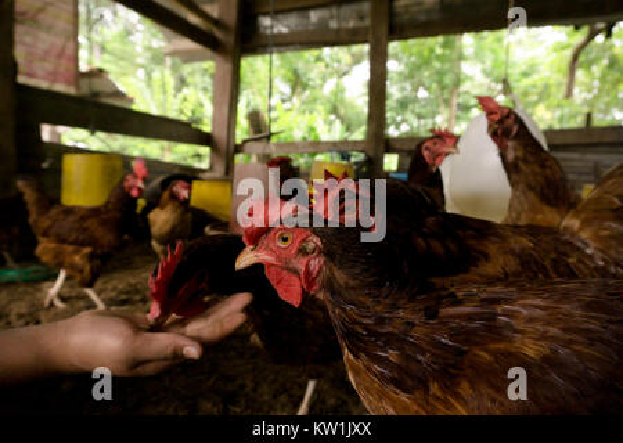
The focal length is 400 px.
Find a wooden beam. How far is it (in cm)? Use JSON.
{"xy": [103, 116], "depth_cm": 253.7}
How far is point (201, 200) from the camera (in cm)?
268.0
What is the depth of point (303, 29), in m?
3.085
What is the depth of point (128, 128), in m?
2.709
